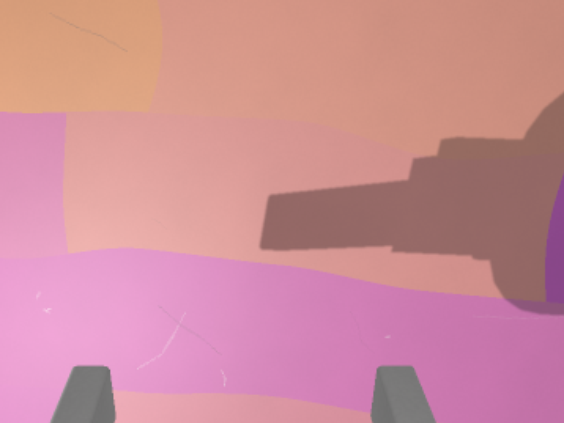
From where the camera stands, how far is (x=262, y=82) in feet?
0.58

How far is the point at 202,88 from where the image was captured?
0.18 metres

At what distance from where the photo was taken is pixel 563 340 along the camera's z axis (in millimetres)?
184

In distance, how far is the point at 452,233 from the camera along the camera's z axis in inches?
7.11

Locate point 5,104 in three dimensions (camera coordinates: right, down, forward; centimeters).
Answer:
(-8.9, -3.5, 17.8)

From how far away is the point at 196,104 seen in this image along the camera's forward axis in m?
0.18

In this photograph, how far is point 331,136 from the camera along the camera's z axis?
177 millimetres

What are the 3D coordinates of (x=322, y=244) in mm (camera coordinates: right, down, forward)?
(13, 11, 182)

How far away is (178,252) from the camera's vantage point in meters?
0.18

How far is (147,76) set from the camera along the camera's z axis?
17.6 centimetres

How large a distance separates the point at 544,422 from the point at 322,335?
0.08 meters

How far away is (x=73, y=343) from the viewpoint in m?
0.19

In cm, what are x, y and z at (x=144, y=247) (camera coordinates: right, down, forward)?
(-4.6, 1.2, 18.3)
